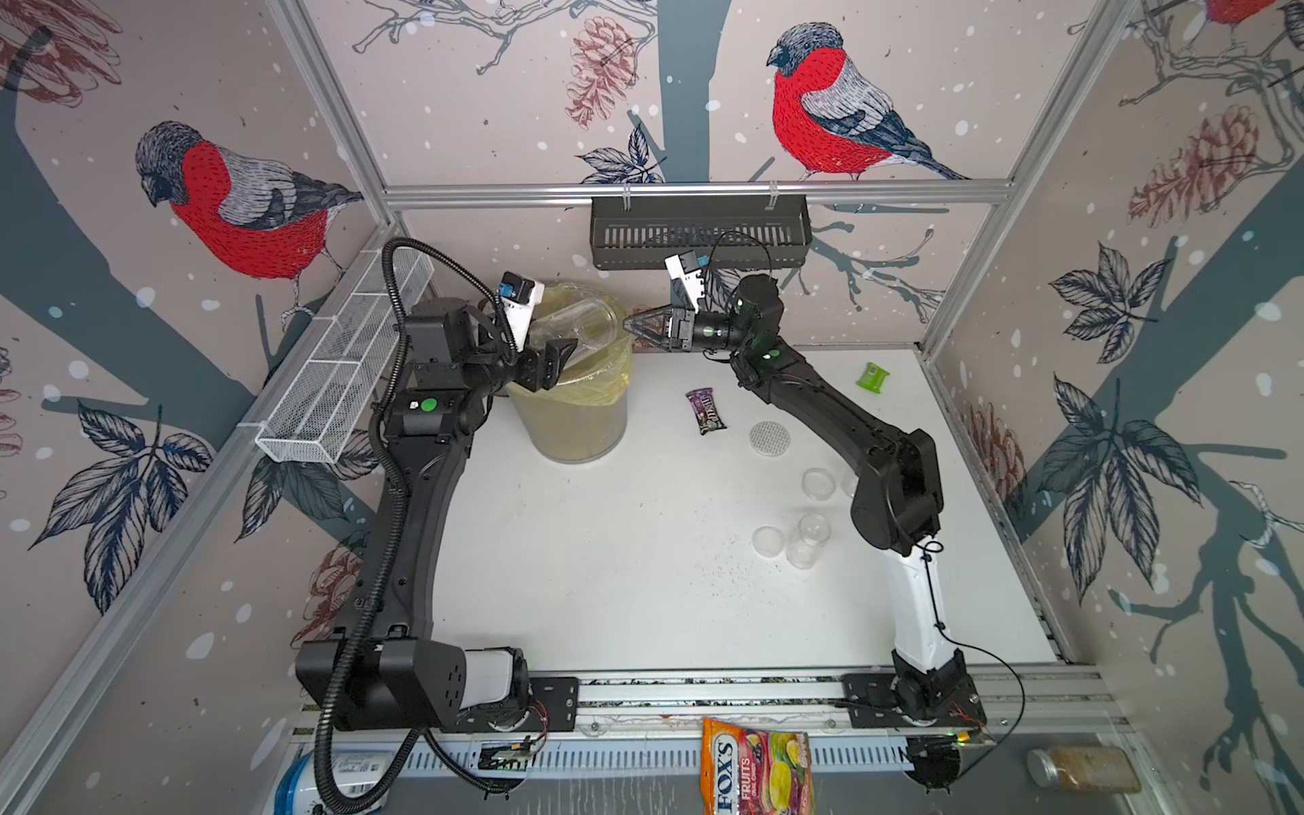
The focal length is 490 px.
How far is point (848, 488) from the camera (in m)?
0.986
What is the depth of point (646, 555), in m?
0.896
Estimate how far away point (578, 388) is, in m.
0.810
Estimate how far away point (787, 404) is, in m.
0.682
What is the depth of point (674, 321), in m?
0.694
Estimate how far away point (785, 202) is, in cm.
93.2
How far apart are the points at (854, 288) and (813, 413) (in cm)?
62.8
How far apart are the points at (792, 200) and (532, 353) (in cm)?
59.4
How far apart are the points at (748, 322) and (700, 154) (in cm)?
42.5
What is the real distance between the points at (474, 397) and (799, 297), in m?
0.860
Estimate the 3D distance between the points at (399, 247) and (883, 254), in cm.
95.6
